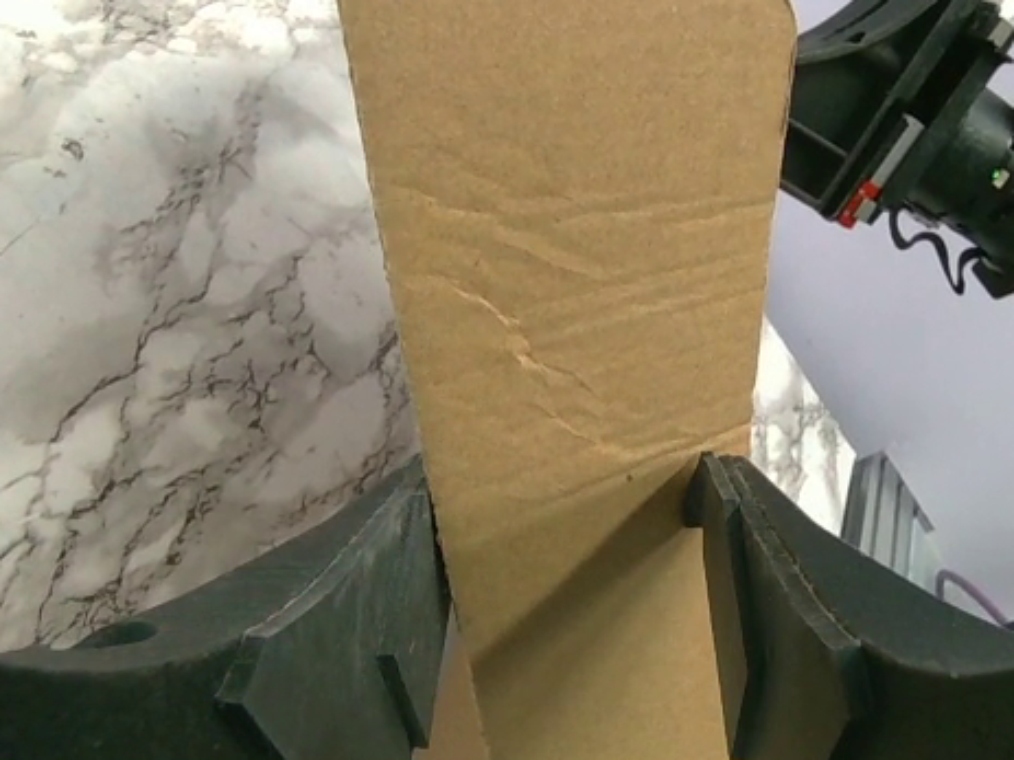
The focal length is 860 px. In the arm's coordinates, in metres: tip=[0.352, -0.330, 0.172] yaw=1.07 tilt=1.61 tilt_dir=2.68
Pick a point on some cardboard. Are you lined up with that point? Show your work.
Cardboard: at (570, 58)
Where the gripper would land if lowered straight down: (579, 474)
Gap right in the image ≈ -0.052 m
Gap up in the image ≈ 0.011 m
Image right, in the arm's axes = (cos(yaw), sin(yaw)) = (cos(1.07), sin(1.07)) = (0.480, 0.877)
Image up, in the arm's axes = (-sin(yaw), cos(yaw)) = (-0.877, 0.480)
Move = gap right × image right + gap up × image up = -0.052 × (0.480, 0.877) + 0.011 × (-0.877, 0.480) = (-0.035, -0.040) m
Target = tip + move = (0.352, -0.330) + (-0.035, -0.040) = (0.317, -0.370) m
Distance to move = √((-0.035)² + (-0.040)²) = 0.053 m
Lined up (within 0.02 m)? 0.053 ≥ 0.02, so no
